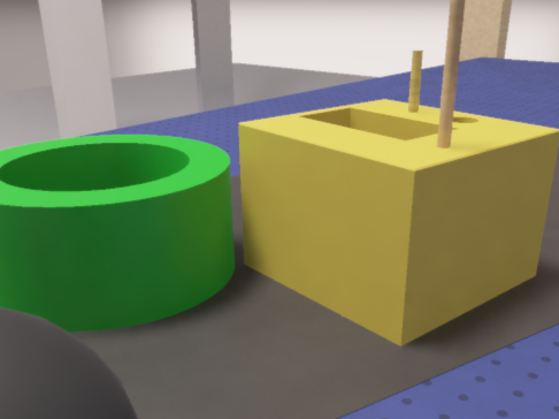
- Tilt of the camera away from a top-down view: 71 degrees
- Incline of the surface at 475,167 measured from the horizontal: 90 degrees
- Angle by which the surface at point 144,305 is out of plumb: 0 degrees
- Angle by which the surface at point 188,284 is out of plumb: 0 degrees
